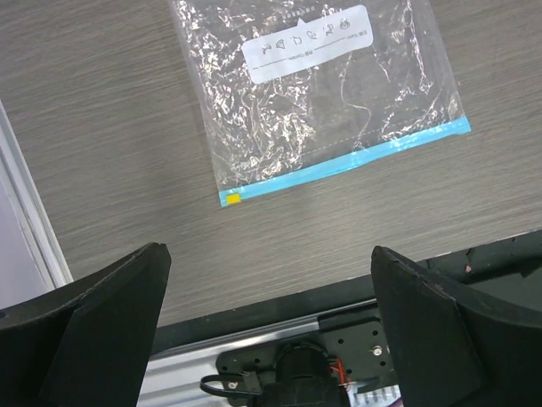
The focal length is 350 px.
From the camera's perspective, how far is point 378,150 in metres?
0.348

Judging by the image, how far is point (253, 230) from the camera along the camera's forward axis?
389mm

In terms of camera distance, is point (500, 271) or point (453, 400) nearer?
point (453, 400)

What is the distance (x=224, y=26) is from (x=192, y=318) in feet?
1.058

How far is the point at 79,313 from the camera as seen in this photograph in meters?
0.081

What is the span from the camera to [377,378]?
408 mm

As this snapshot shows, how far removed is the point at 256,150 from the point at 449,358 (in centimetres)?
30.9

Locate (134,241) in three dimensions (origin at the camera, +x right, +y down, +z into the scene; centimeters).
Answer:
(-15.5, 4.4, 39.8)

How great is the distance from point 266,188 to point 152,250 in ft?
0.814

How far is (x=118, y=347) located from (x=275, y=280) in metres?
0.303

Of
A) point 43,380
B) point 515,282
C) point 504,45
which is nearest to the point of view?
point 43,380

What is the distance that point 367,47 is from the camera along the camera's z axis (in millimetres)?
349

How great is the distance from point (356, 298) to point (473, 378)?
1.142 ft

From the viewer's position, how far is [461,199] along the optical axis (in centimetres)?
37.0

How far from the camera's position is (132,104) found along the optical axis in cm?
37.3

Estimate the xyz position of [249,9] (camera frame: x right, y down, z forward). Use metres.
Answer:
(-0.021, -0.194, 0.350)

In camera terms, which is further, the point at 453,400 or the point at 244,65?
the point at 244,65

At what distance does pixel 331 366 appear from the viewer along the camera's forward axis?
15.29 inches

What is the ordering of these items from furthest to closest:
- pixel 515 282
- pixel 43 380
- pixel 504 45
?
1. pixel 515 282
2. pixel 504 45
3. pixel 43 380

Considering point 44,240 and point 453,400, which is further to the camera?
point 44,240

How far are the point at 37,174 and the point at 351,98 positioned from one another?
353mm

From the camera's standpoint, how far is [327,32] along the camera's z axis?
0.349 m

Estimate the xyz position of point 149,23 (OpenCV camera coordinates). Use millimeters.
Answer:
(-125, -184, 358)
